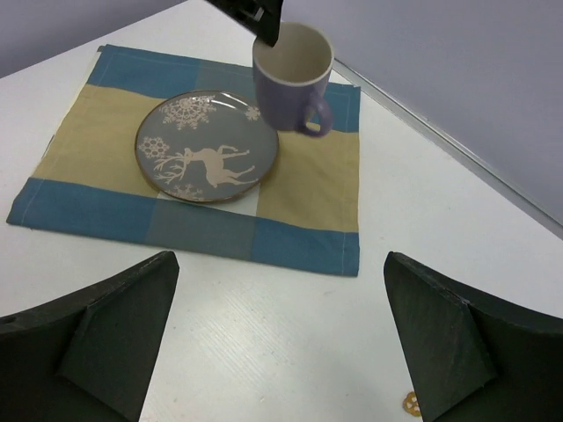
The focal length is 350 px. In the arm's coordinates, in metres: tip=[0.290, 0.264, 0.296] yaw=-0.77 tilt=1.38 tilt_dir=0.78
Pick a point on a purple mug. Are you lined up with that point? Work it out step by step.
Purple mug: pixel (292, 69)
Spot straight below the gripper: (251, 352)
Error right in the image ≈ 0.026 m
Error up in the image ≈ 0.262 m
Image right, in the arm's axes = (cos(yaw), sin(yaw)) = (cos(-0.77), sin(-0.77)) = (0.718, -0.696)
Image up, in the arm's axes = (-sin(yaw), cos(yaw)) = (0.696, 0.718)
Move = error right × image right + error up × image up = 0.026 × (0.718, -0.696) + 0.262 × (0.696, 0.718) = (0.201, 0.170) m
Goal = tip + move = (0.290, 0.264) + (0.201, 0.170) = (0.491, 0.434) m
Distance to move = √(0.201² + 0.170²) = 0.263 m
Lined up (within 0.02 m)? 0.263 ≥ 0.02, so no
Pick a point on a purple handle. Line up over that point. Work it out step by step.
Purple handle: pixel (318, 103)
Spot straight below the gripper: (251, 352)
Error right in the image ≈ 0.051 m
Error up in the image ≈ 0.213 m
Image right, in the arm's axes = (cos(yaw), sin(yaw)) = (cos(-0.77), sin(-0.77)) = (0.718, -0.696)
Image up, in the arm's axes = (-sin(yaw), cos(yaw)) = (0.696, 0.718)
Move = error right × image right + error up × image up = 0.051 × (0.718, -0.696) + 0.213 × (0.696, 0.718) = (0.185, 0.117) m
Goal = tip + move = (0.290, 0.264) + (0.185, 0.117) = (0.475, 0.381) m
Distance to move = √(0.185² + 0.117²) = 0.219 m
Already lined up (within 0.02 m)? 0.219 ≥ 0.02, so no
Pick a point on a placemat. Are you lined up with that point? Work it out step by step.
Placemat: pixel (86, 189)
Spot straight below the gripper: (251, 352)
Error right in the image ≈ -0.237 m
Error up in the image ≈ 0.204 m
Image right, in the arm's axes = (cos(yaw), sin(yaw)) = (cos(-0.77), sin(-0.77)) = (0.718, -0.696)
Image up, in the arm's axes = (-sin(yaw), cos(yaw)) = (0.696, 0.718)
Move = error right × image right + error up × image up = -0.237 × (0.718, -0.696) + 0.204 × (0.696, 0.718) = (-0.028, 0.311) m
Goal = tip + move = (0.290, 0.264) + (-0.028, 0.311) = (0.262, 0.575) m
Distance to move = √((-0.028)² + 0.311²) = 0.312 m
Lined up (within 0.02 m)? 0.312 ≥ 0.02, so no
